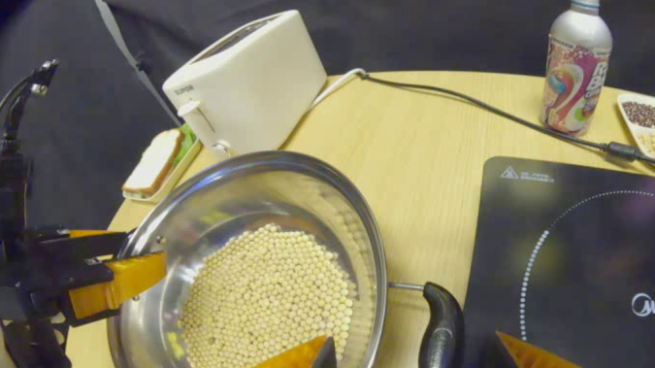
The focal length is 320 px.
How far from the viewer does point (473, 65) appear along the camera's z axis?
50.3 centimetres

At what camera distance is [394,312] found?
0.722ft

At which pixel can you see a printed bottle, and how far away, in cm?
(576, 65), 21.7 cm

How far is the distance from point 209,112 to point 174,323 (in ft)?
0.878

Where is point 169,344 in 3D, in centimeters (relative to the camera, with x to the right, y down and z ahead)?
(-16.4, 15.9, 23.5)

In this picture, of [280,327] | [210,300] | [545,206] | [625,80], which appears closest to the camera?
[545,206]

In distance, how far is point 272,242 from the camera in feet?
0.918

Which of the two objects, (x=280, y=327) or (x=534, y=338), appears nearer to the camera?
(x=534, y=338)

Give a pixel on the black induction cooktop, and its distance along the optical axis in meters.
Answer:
(625, 303), 0.115 meters

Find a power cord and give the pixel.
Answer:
(516, 118)

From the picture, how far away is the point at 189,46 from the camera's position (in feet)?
2.226

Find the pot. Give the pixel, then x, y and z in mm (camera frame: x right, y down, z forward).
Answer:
(208, 216), at (-118, 31, 289)

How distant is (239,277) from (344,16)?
1.754 ft

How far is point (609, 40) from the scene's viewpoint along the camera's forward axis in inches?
7.18

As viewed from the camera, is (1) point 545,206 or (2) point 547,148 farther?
(2) point 547,148

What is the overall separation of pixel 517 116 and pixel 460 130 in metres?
0.083

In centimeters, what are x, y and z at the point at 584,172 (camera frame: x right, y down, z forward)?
(21.0, -1.9, 19.6)

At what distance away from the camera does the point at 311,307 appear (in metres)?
0.230

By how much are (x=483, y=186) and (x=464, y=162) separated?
95 millimetres

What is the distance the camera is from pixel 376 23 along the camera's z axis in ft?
1.689

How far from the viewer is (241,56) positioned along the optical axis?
1.081 feet
